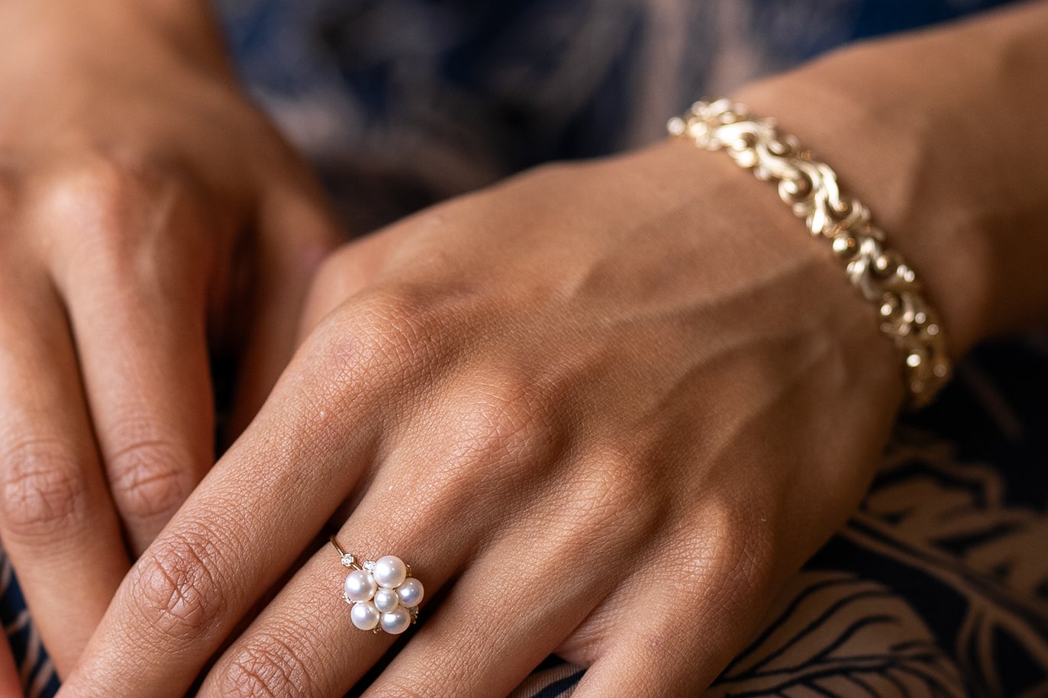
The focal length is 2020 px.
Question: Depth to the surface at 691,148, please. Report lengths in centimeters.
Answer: 36.1 cm.

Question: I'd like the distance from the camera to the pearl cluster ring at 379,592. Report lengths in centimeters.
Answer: 31.3 cm.

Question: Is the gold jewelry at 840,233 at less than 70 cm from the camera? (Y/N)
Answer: Y.

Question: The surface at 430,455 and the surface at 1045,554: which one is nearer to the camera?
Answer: The surface at 430,455.

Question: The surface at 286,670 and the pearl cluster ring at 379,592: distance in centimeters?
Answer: 1.9 cm.

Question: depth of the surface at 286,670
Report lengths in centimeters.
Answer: 31.7 cm.

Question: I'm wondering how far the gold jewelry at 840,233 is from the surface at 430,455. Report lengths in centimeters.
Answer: 9.3 cm.

